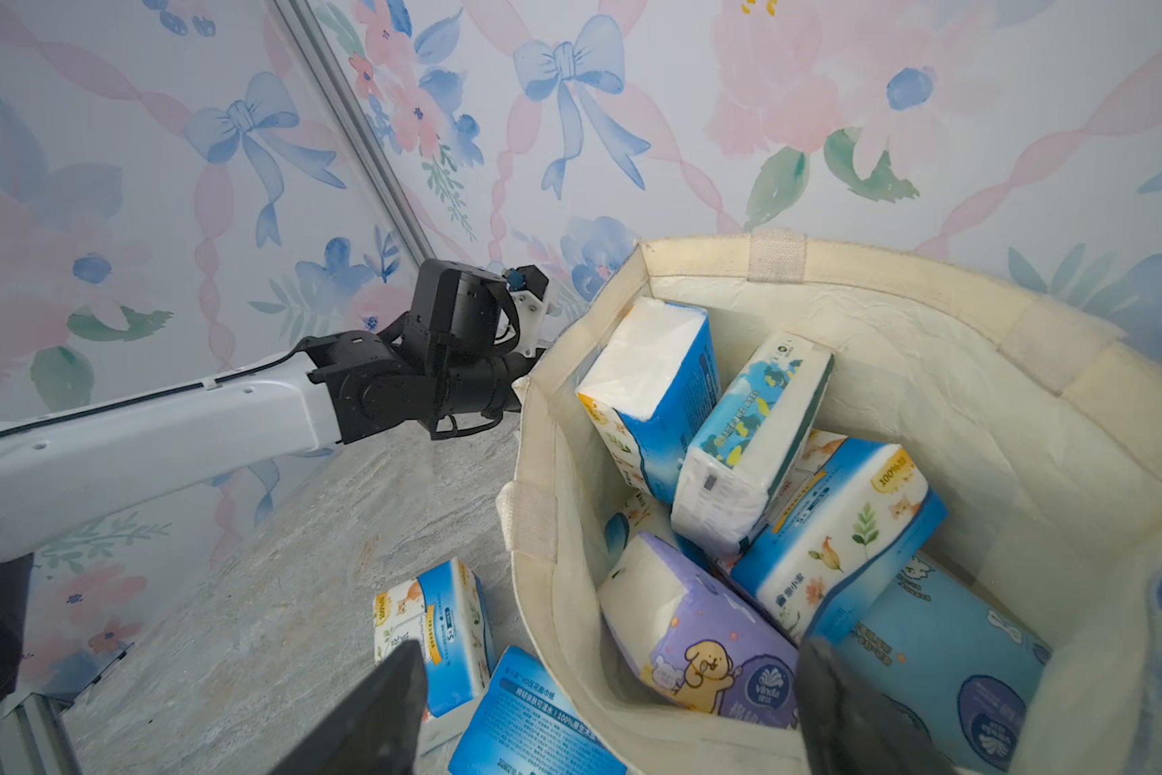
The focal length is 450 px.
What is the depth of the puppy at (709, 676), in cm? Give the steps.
Actual span ~ 2.6 cm
Edges: (685, 670), (733, 683)
Apparent span = sqrt((733 - 685)**2 + (683 - 670)**2) = 50 px
Depth = focal length * actual span / apparent span = 450 * 2.6 / 50 = 23.4 cm
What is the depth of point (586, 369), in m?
0.324
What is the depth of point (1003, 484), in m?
0.272
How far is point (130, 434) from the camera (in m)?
0.268
